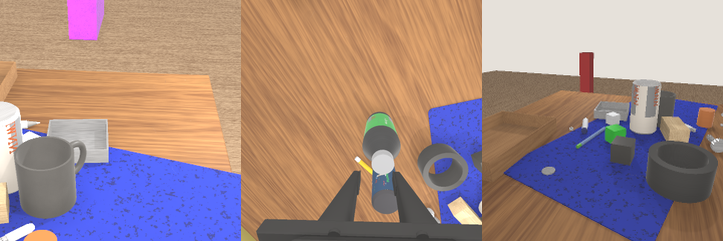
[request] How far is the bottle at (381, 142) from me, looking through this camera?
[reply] 21.8 centimeters
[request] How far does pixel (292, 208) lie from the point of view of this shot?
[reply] 45.7 centimeters
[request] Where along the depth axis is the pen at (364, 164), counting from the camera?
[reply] 38.3 centimeters
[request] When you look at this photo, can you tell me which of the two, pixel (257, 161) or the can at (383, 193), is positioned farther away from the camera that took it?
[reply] pixel (257, 161)
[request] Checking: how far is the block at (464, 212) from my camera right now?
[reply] 36.6 centimeters
